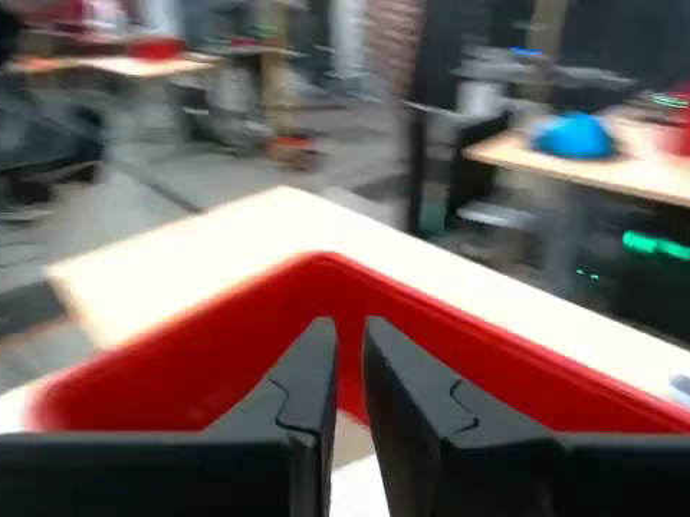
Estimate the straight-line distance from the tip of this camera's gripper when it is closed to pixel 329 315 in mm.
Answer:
568

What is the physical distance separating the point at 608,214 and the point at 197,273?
1.771 m

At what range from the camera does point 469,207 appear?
2625mm

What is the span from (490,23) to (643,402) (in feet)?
9.511

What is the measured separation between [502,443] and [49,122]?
285 millimetres

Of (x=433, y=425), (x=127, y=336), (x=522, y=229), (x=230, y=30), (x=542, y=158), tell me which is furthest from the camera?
(x=230, y=30)

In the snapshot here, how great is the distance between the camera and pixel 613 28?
2423mm

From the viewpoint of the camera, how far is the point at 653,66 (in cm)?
234.5

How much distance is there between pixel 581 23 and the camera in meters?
2.516

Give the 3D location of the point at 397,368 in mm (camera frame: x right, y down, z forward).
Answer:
(9, 19, 80)

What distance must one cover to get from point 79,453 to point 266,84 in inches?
200.94

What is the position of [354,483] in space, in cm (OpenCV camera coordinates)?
(1.0, 25.2, 52.4)

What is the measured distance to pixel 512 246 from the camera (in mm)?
2473

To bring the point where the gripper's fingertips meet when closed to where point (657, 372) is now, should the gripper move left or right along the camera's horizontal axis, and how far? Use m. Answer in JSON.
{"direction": "right", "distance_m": 0.499}

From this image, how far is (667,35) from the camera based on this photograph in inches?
89.65

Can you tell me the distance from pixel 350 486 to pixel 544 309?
1.965 ft

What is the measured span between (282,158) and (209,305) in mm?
4037

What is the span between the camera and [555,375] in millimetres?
496

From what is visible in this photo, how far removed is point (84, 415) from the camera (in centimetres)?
47.9

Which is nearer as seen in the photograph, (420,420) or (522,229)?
(420,420)

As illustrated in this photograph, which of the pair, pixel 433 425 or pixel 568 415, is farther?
pixel 568 415

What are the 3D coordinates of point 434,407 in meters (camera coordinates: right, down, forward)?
(0.012, 0.021, 0.066)

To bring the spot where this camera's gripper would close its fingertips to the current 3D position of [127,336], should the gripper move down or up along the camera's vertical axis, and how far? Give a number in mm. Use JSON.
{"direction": "down", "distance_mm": 132}

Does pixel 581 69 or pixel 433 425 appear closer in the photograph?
pixel 433 425

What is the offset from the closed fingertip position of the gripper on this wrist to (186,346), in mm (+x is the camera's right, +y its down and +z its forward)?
(-194, 88, 443)

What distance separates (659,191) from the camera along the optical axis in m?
1.391

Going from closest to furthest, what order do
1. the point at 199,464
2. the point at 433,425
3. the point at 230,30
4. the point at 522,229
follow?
the point at 199,464
the point at 433,425
the point at 522,229
the point at 230,30
